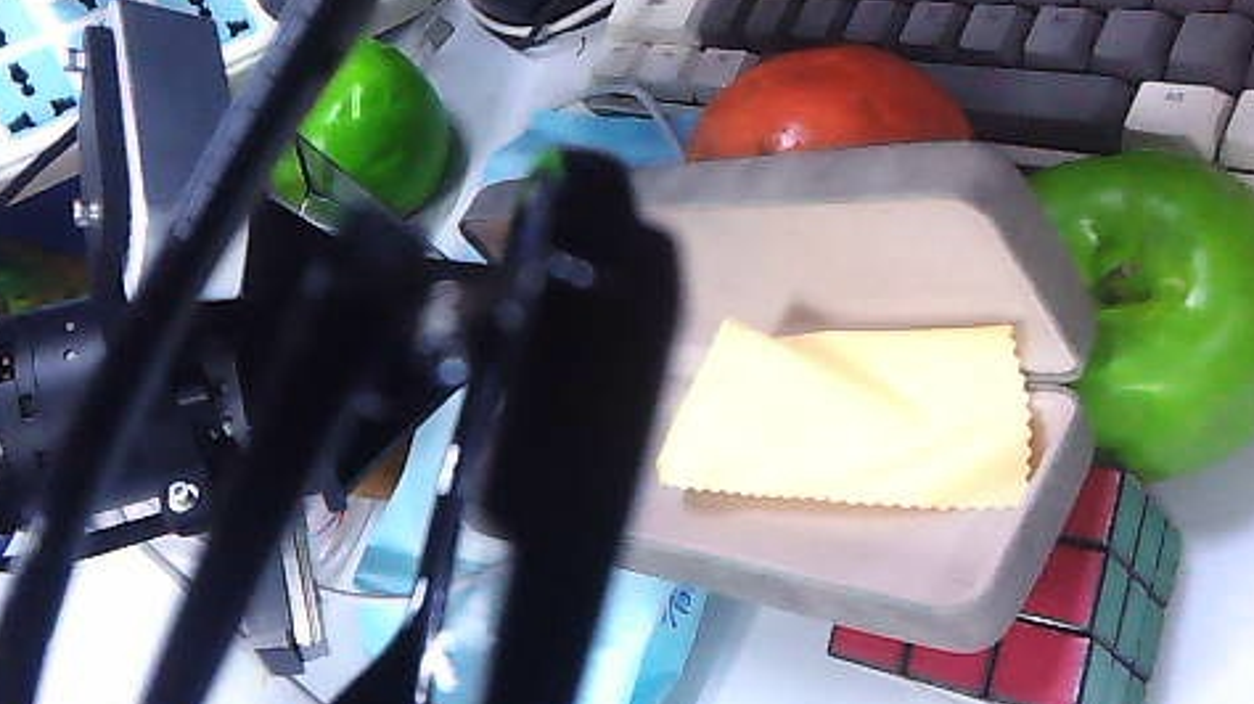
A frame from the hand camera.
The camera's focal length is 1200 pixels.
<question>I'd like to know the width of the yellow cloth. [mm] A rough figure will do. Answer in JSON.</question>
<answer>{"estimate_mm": 42}</answer>
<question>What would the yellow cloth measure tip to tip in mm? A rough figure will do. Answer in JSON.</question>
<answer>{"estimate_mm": 81}</answer>
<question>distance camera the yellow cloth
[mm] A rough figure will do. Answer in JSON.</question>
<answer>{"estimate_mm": 288}</answer>
